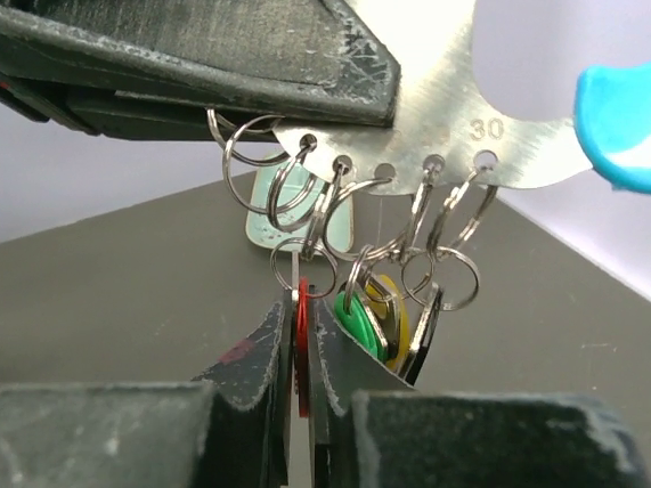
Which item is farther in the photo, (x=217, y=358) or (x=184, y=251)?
(x=184, y=251)

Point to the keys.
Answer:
(374,322)

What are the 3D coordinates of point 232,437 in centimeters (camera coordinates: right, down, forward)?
(-0.8, 1.7, 3.9)

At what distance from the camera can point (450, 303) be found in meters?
0.527

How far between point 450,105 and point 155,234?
1.731ft

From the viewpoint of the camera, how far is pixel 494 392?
1.495 ft

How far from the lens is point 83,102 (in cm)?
10.5

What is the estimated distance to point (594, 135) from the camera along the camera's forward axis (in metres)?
0.079

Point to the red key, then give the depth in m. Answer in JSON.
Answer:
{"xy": [302, 309], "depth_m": 0.123}

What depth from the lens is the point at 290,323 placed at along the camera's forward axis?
111mm

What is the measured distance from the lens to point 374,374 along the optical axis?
81mm

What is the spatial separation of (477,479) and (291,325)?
0.083 meters

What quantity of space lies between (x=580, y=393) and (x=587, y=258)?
0.801 feet

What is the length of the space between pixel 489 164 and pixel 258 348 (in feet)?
0.195

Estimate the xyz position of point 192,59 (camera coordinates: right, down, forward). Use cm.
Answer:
(-2.5, -3.5, 8.3)

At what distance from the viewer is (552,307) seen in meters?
0.558

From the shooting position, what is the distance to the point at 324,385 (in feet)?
0.244

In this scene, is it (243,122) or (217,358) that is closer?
(243,122)

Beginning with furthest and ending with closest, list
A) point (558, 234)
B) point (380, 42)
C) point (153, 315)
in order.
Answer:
point (558, 234), point (153, 315), point (380, 42)
